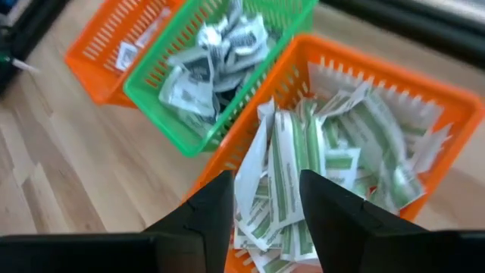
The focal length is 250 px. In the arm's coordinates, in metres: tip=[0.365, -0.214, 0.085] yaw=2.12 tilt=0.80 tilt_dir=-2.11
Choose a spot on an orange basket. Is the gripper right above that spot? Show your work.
Orange basket: at (455, 121)
Spot straight below the gripper: (292, 186)
Error right in the picture: about 0.084 m
Error up in the picture: about 0.030 m
Picture right, in the arm's axes = (cos(yaw), sin(yaw)) = (cos(2.12), sin(2.12)) = (-0.522, 0.853)
Picture up, in the arm's axes = (-sin(yaw), cos(yaw)) = (-0.853, -0.522)
Move = error right * picture right + error up * picture up = 0.084 * (-0.522, 0.853) + 0.030 * (-0.853, -0.522) = (-0.069, 0.056) m
New position = tip + move = (0.365, -0.214) + (-0.069, 0.056) = (0.296, -0.158) m
Length of the move = sqrt((-0.069)^2 + 0.056^2) = 0.089 m
Lined up (within 0.02 m)? 0.089 >= 0.02, so no
